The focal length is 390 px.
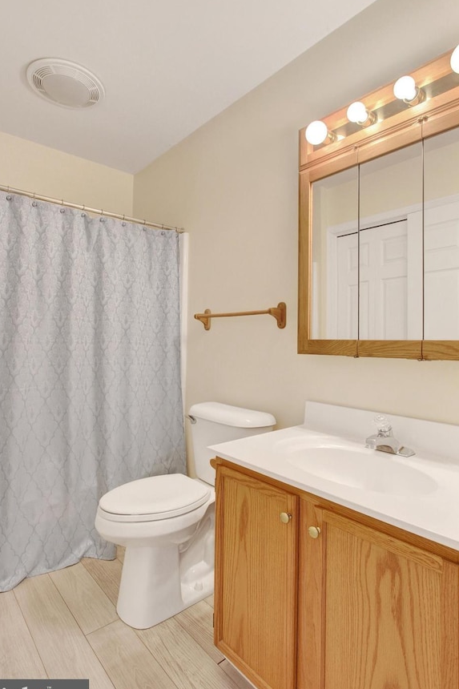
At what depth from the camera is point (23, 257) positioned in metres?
1.78

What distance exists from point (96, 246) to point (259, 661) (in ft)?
6.10

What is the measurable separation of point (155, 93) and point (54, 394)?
1.59m

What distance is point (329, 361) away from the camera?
5.00 ft

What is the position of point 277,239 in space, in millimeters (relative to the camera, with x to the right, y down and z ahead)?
(217, -478, 1742)

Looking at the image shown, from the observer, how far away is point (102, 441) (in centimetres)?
203

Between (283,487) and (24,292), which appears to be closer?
(283,487)

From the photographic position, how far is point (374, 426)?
1350 millimetres

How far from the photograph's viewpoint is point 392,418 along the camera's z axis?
4.29ft

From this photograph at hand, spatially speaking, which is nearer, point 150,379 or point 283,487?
point 283,487

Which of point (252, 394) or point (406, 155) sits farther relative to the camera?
point (252, 394)

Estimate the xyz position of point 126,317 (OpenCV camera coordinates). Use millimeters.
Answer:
(-569, -149, 2117)

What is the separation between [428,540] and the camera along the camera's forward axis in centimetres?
77

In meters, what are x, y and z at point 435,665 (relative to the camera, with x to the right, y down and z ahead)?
(0.39, 0.61, 0.76)

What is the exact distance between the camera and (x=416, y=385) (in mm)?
1277

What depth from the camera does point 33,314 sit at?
181 centimetres

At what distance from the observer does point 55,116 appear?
6.79ft

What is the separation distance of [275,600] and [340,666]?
205 millimetres

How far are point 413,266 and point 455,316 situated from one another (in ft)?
0.67

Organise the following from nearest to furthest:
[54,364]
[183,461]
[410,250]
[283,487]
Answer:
[283,487] → [410,250] → [54,364] → [183,461]

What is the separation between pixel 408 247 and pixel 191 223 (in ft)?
4.44

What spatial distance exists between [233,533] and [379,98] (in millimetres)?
1514

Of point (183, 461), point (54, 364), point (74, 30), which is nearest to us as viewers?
point (74, 30)
